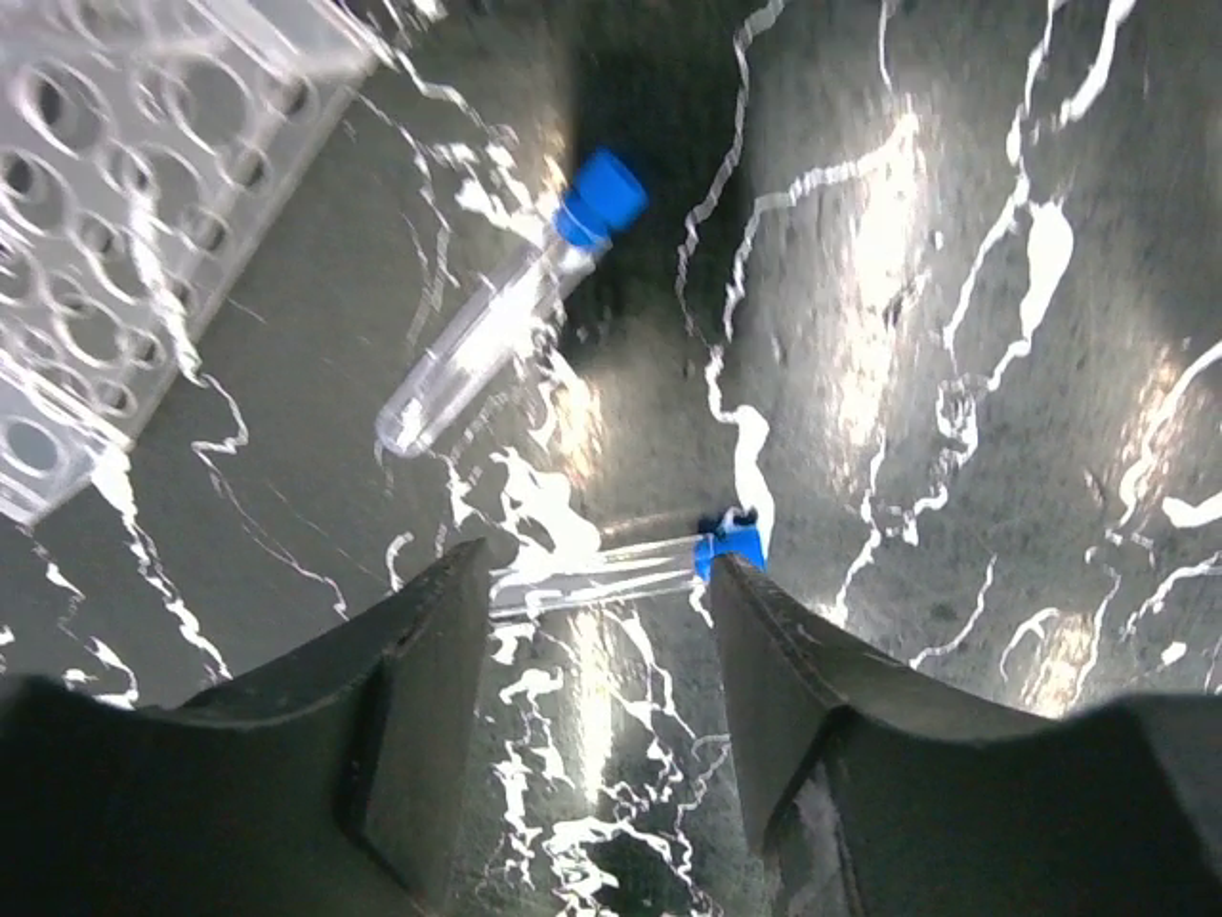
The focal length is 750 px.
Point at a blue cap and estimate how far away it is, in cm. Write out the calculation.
Pixel: (604, 199)
Edge pixels: (563, 237), (629, 171)
Apparent span = sqrt((629 - 563)**2 + (237 - 171)**2) = 93 px
Actual span ~ 1.9 cm
Distance from the camera = focal length * actual span / apparent span = 750 * 1.9 / 93 = 15.3 cm
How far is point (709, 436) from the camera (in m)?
0.182
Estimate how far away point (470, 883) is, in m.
0.302
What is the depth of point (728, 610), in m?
0.127
